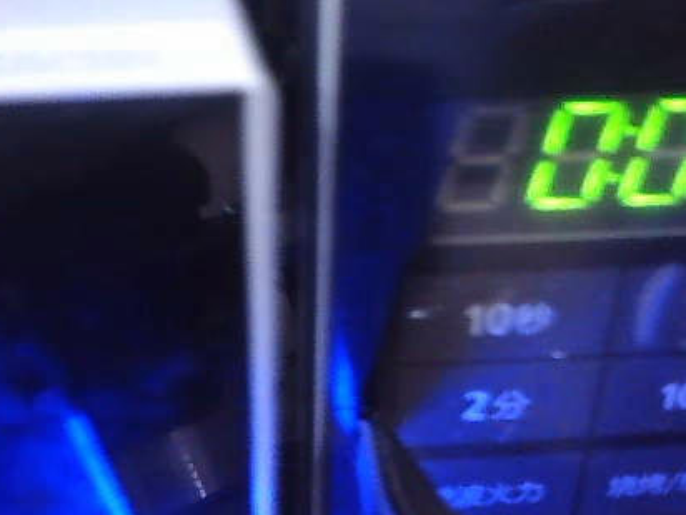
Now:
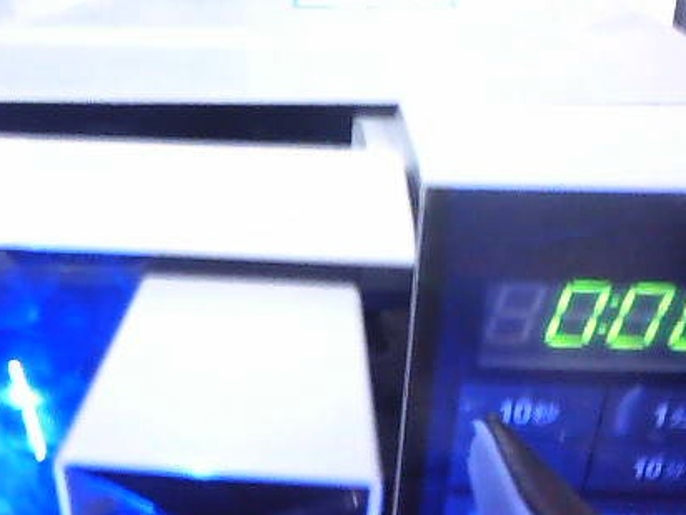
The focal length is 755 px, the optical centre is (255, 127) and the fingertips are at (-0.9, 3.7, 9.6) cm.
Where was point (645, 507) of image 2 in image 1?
[675, 460]
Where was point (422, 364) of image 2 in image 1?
[343, 245]
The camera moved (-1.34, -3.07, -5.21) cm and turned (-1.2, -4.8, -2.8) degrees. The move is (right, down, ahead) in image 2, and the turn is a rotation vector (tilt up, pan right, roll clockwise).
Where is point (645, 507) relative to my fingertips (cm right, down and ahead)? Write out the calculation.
Match in image 1: (675, 460)
Lens distortion: small
With the camera's turn undone = (675, 460) rotated by (1.2, 4.8, 2.8) degrees = (740, 480)
Disparity in x = 740 - 645 = 95 px
Pixels from centre = 740 - 255 = 485 px
Depth = (focal length × move right - pixels from centre × move ahead) / disparity = (755 × (-1.34) - 485 × (-5.21)) / 95 = (-1011.7 - (-2526.85)) / 95 = 1515.15 / 95 = 15.9 cm
Right of the camera = (x - centre x) × depth / focal length = (645 - 255) × 15.9 / 755 = 8.2 cm
Down from the camera = (y - centre y) × depth / focal length = (507 - 127) × 15.9 / 755 = 8.0 cm
Offset = (right, down, depth) - fingertips = (8.2, 8.0, 15.9) - (-0.9, 3.7, 9.6) = (9.1, 4.3, 6.3) cm
Between the fingers? no
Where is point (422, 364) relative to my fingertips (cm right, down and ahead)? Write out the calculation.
Match in image 1: (343, 245)
Lens distortion: small
With the camera's turn undone = (343, 245) rotated by (1.2, 4.8, 2.8) degrees = (402, 236)
Disparity in y = 236 - 364 = -128 px
Pixels from centre = 236 - 127 = 109 px
Depth = (focal length × move down - pixels from centre × move ahead) / disparity = (755 × (-3.07) - 109 × (-5.21)) / (-128) = (-2317.85 - (-567.89)) / (-128) = -1749.96 / (-128) = 13.7 cm
Right of the camera = (x - centre x) × depth / focal length = (422 - 255) × 13.7 / 755 = 3.0 cm
Down from the camera = (y - centre y) × depth / focal length = (364 - 127) × 13.7 / 755 = 4.3 cm
Offset = (right, down, depth) - fingertips = (3.0, 4.3, 13.7) - (-0.9, 3.7, 9.6) = (3.9, 0.6, 4.1) cm
Between the fingers? no
